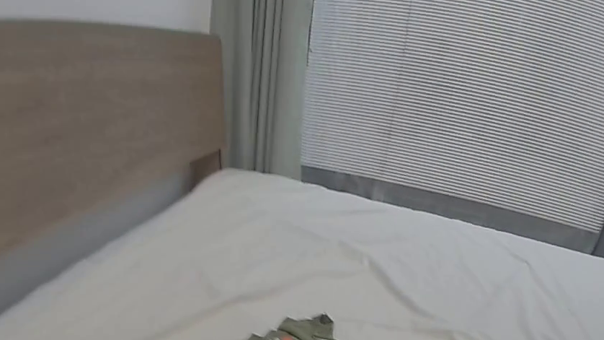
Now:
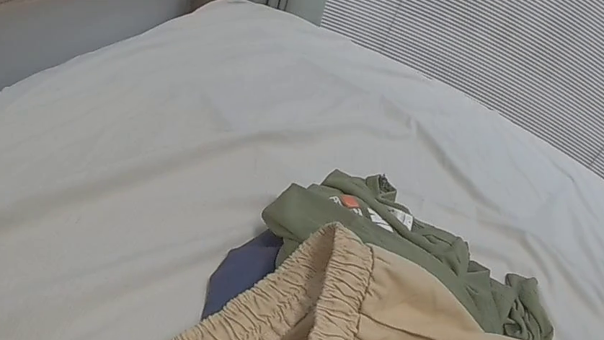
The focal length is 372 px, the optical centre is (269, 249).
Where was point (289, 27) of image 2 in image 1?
[269, 189]
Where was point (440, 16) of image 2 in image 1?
[399, 144]
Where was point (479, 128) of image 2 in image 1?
[433, 242]
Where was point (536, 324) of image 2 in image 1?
out of view
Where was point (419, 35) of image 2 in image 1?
[386, 164]
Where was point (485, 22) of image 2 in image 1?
[439, 140]
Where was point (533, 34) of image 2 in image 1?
[482, 138]
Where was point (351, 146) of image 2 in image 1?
[310, 290]
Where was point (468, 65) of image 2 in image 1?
[434, 179]
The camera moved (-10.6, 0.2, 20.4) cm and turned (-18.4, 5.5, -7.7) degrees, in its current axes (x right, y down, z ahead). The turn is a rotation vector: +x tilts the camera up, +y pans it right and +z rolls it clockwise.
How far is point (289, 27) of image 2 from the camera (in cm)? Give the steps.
Match in image 1: (269, 189)
Lens distortion: too large to triangulate
Depth: about 86.9 cm
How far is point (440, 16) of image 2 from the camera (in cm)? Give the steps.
Match in image 1: (399, 144)
Lens distortion: too large to triangulate
Depth: about 109.0 cm
